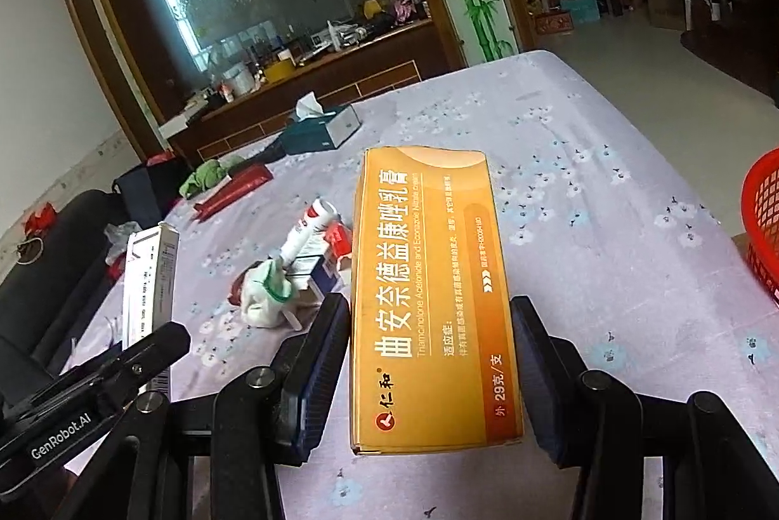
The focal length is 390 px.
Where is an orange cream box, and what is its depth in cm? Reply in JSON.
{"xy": [429, 291], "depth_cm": 11.3}
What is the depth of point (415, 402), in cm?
9.2
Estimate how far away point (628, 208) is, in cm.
30.3
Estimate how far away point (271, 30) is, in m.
1.293
